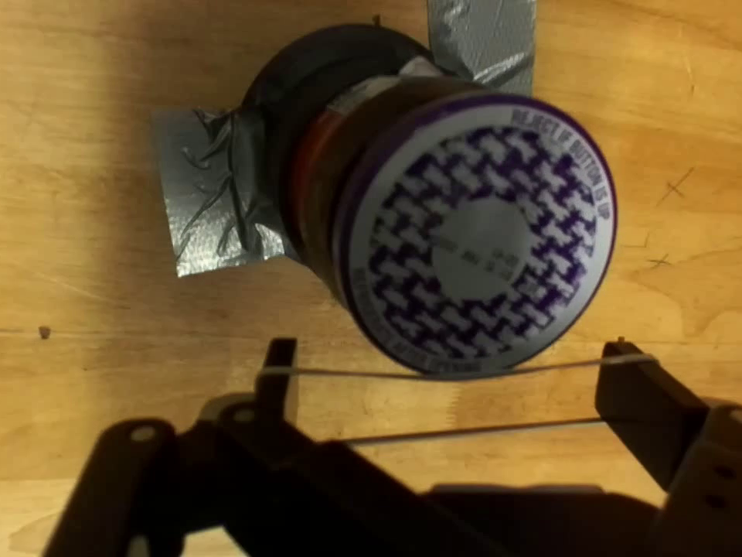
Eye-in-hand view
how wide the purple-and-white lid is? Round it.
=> About 6 centimeters.
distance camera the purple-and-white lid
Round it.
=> About 12 centimeters.
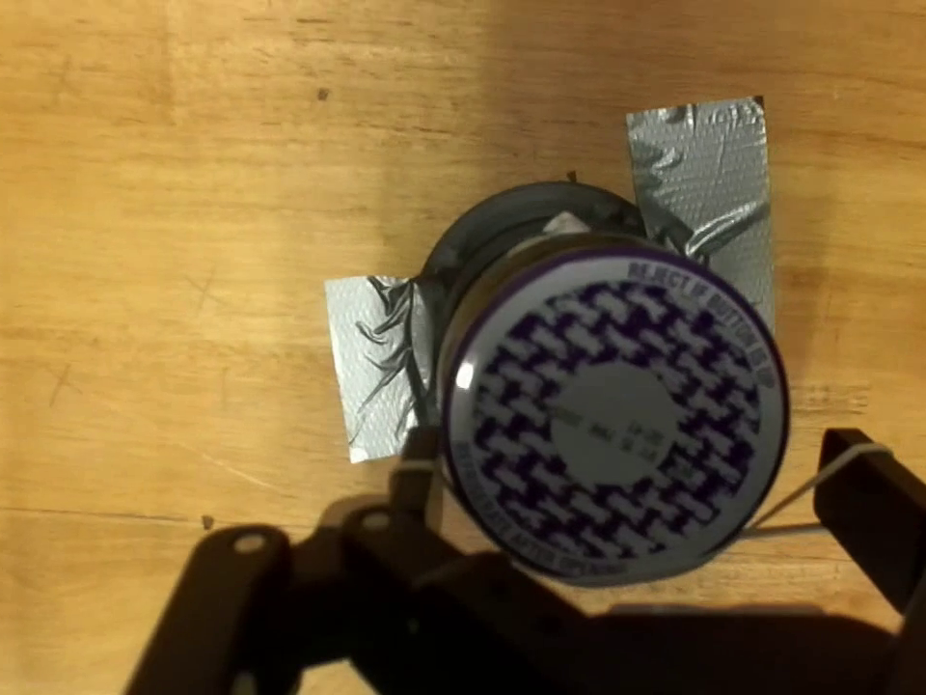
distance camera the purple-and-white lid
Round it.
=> About 13 centimeters.
